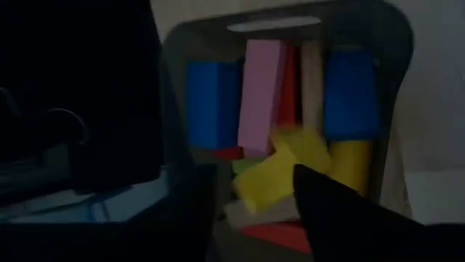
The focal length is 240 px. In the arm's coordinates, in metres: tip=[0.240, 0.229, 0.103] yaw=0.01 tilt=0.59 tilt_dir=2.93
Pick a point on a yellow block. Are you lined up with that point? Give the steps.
Yellow block: at (270, 178)
Spot straight below the gripper: (293, 146)
Gap right in the picture ≈ -0.012 m
Gap up in the picture ≈ -0.023 m
Picture right, in the arm's axes = (cos(yaw), sin(yaw)) = (cos(0.01), sin(0.01)) = (1.000, 0.010)
Picture up, in the arm's axes = (-sin(yaw), cos(yaw)) = (-0.010, 1.000)
Move = gap right × picture right + gap up × picture up = -0.012 × (1.000, 0.010) + (-0.023) × (-0.010, 1.000) = (-0.012, -0.023) m
Goal = tip + move = (0.240, 0.229) + (-0.012, -0.023) = (0.228, 0.206) m
Length of the move = √((-0.012)² + (-0.023)²) = 0.026 m
Lined up (within 0.02 m)? 0.026 ≥ 0.02, so no
